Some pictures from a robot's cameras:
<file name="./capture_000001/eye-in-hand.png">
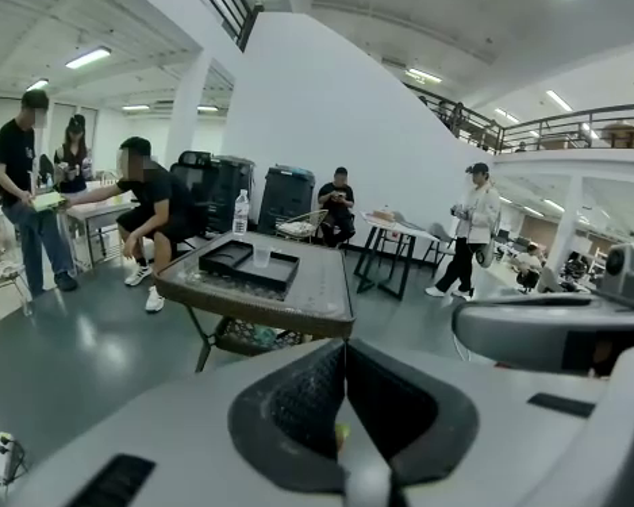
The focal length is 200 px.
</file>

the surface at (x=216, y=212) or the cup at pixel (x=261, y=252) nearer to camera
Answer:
the cup at pixel (x=261, y=252)
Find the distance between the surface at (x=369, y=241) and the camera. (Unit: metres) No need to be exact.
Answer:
2.2 m
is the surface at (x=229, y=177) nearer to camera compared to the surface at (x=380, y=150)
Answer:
yes
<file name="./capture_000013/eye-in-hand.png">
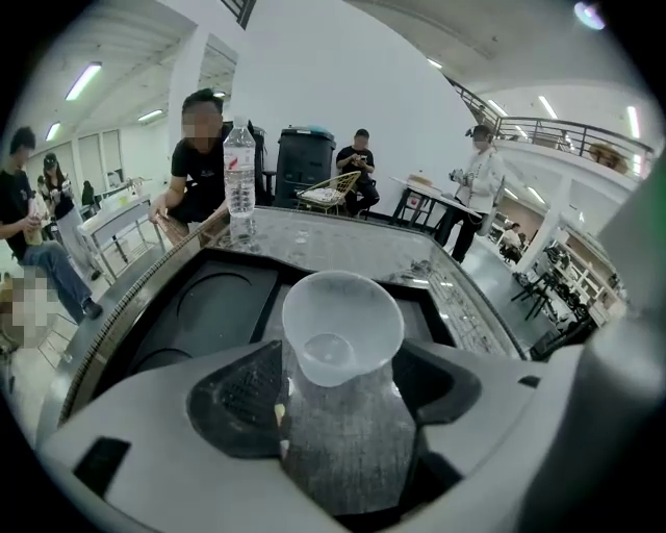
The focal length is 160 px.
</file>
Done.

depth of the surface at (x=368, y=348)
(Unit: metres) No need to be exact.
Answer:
0.1 m
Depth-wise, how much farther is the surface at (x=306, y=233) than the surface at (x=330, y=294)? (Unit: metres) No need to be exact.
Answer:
0.2 m
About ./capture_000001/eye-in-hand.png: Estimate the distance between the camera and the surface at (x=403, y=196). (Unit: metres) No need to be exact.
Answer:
2.9 m
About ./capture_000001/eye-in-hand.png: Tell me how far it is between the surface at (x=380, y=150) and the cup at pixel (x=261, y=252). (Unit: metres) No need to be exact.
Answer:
2.8 m
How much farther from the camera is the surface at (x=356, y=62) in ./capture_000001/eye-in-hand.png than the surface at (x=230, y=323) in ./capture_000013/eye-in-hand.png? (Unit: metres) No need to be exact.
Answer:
2.2 m
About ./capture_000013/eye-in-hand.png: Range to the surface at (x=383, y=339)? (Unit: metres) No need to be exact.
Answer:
0.1 m
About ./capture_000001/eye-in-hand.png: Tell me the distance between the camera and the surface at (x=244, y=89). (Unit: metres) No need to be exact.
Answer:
2.6 m
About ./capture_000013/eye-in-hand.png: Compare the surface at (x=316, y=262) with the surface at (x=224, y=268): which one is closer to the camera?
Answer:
the surface at (x=224, y=268)
